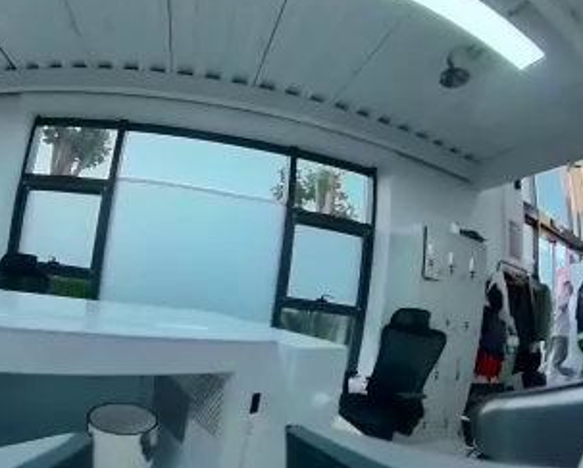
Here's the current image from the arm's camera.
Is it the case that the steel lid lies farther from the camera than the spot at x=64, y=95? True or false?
not in view
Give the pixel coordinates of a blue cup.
no blue cup in view
